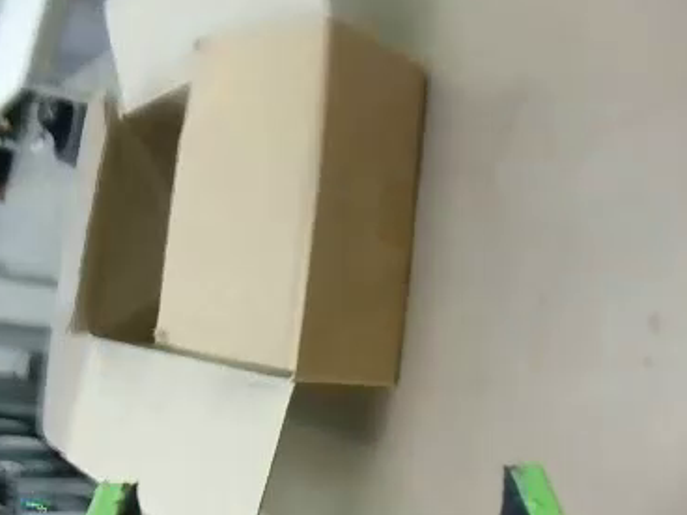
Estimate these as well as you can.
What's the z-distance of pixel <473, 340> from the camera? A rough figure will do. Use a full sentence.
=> By my estimate, pixel <473, 340> is 44 cm from the camera.
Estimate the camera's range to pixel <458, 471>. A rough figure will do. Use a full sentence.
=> In camera coordinates, pixel <458, 471> has a depth of 43 cm.
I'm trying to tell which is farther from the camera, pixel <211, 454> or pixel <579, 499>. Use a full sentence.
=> Of pixel <211, 454> and pixel <579, 499>, the one with the larger depth is pixel <211, 454>.
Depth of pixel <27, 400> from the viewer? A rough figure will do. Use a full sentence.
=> Seen from the camera, pixel <27, 400> lies at a depth of 222 cm.
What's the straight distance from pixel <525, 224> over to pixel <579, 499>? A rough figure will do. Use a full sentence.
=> The actual distance between pixel <525, 224> and pixel <579, 499> is close to 18 cm.
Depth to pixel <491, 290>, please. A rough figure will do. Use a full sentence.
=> Along the camera's viewing axis, pixel <491, 290> is 44 cm out.
